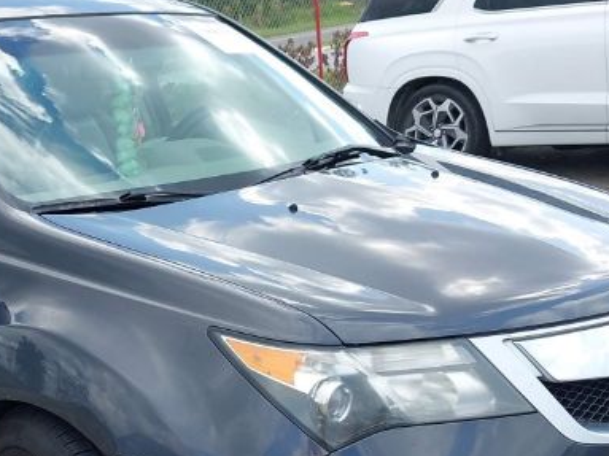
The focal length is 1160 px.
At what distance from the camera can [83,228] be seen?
2.85 meters

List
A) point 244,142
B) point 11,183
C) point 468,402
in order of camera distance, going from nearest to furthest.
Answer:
point 468,402 < point 11,183 < point 244,142

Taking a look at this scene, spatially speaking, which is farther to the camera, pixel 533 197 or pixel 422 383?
pixel 533 197

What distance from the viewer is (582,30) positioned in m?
8.71

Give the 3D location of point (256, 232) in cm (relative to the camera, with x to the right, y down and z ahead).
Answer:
(-12, 1, 287)

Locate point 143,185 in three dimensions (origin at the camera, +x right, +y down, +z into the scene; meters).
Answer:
(-0.44, -0.12, 3.20)

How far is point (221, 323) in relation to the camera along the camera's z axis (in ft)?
8.04

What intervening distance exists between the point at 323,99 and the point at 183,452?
2.06 metres

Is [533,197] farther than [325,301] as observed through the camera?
Yes

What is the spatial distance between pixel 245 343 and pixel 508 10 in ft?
23.5

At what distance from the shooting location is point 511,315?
2535 mm

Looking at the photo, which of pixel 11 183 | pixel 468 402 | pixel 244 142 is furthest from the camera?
pixel 244 142

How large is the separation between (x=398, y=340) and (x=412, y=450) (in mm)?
234

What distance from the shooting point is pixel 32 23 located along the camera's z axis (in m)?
3.66

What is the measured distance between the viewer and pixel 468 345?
246 cm

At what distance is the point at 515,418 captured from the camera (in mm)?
2407

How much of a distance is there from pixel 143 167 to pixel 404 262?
941 mm

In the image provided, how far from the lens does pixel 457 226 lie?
9.76 feet

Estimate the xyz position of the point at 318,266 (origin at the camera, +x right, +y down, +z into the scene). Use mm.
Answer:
(32, 88, 2675)

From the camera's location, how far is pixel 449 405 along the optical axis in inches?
94.2

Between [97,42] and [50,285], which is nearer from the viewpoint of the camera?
[50,285]

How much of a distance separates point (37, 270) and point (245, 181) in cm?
78

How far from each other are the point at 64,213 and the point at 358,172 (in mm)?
968
